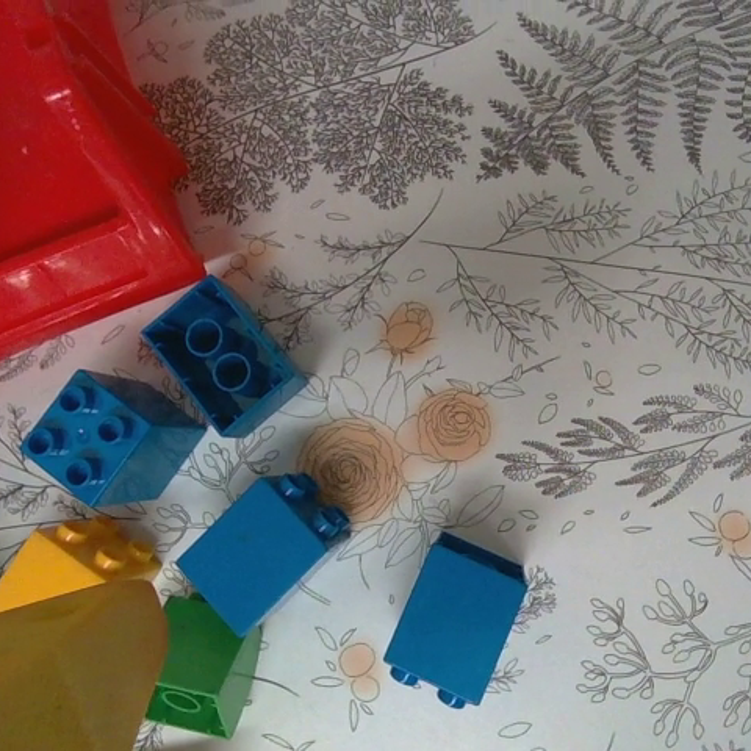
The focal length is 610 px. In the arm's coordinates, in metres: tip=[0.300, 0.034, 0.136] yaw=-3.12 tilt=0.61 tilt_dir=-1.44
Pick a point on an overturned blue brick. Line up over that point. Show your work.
Overturned blue brick: at (221, 373)
Where the gripper would land: (491, 535)
Offset right in the picture ≈ -0.090 m
Offset up in the picture ≈ 0.056 m
Picture right, in the arm's axes = (cos(yaw), sin(yaw)) = (cos(-3.12), sin(-3.12)) = (-1.000, -0.022)
Picture up, in the arm's axes = (-sin(yaw), cos(yaw)) = (0.022, -1.000)
Move = offset right * picture right + offset up * picture up = -0.090 * (-1.000, -0.022) + 0.056 * (0.022, -1.000) = (0.091, -0.054) m
Goal = tip + move = (0.300, 0.034) + (0.091, -0.054) = (0.391, -0.020) m
Length of the move = sqrt(0.091^2 + (-0.054)^2) = 0.106 m
Already lined up (within 0.02 m)? 0.106 >= 0.02, so no
